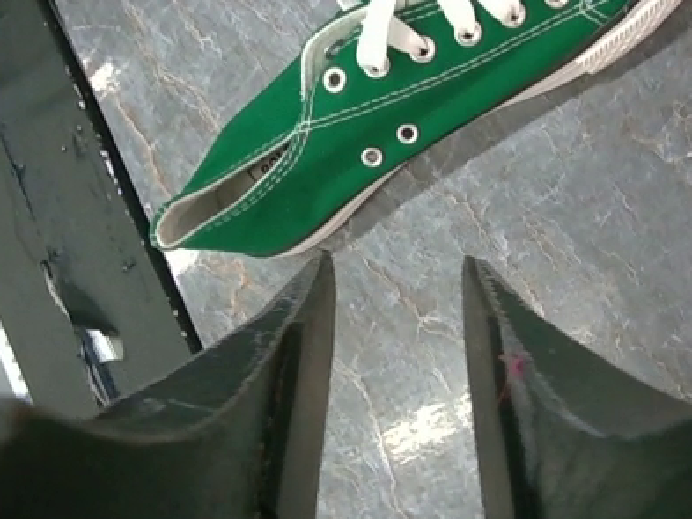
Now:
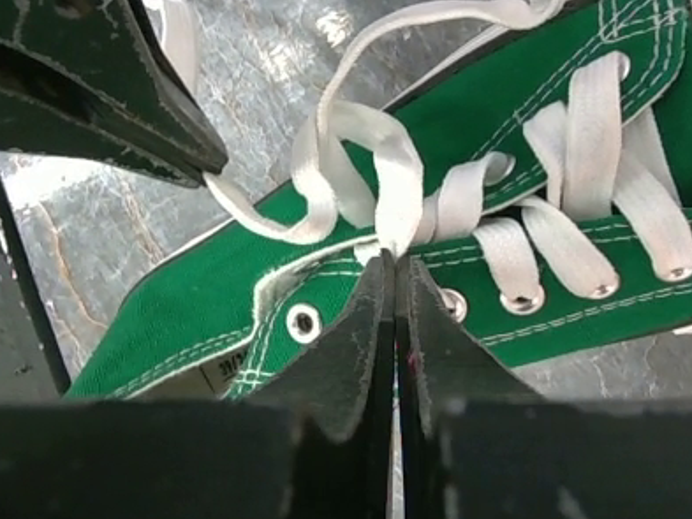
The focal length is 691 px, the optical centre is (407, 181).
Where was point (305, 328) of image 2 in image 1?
[335, 82]
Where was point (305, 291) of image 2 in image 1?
[334, 59]
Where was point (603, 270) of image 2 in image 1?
[513, 2]
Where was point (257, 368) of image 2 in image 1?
[308, 119]
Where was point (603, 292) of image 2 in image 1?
[517, 21]
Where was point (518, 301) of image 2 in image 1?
[466, 36]
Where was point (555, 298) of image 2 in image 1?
[488, 30]
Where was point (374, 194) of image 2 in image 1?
[370, 3]
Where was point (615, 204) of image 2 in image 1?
out of view
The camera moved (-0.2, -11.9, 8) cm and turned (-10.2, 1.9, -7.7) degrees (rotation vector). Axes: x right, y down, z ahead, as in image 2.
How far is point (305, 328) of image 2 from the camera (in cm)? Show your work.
Same point in image 1: (335, 82)
Lens distortion: small
Corrected for the turn = (335, 82) rotated by (10.2, -1.9, 7.7) degrees = (331, -59)
Parallax in y = -59 - 328 = -387 px
Pixels from centre = -59 - 181 = -240 px
Depth = (focal length · move down - pixels from centre · move ahead) / parallax = (691 · (-11.9) - (-240) · 8) / (-387) = (-8222.9 - (-1920)) / (-387) = -6302.9 / (-387) = 16.3 cm
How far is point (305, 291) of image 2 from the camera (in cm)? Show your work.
Same point in image 1: (334, 59)
Lens distortion: small
Corrected for the turn = (334, 59) rotated by (10.2, -1.9, 7.7) degrees = (333, -85)
Parallax in y = -85 - 291 = -376 px
Pixels from centre = -85 - 181 = -266 px
Depth = (focal length · move down - pixels from centre · move ahead) / parallax = (691 · (-11.9) - (-266) · 8) / (-376) = (-8222.9 - (-2128)) / (-376) = -6094.9 / (-376) = 16.2 cm
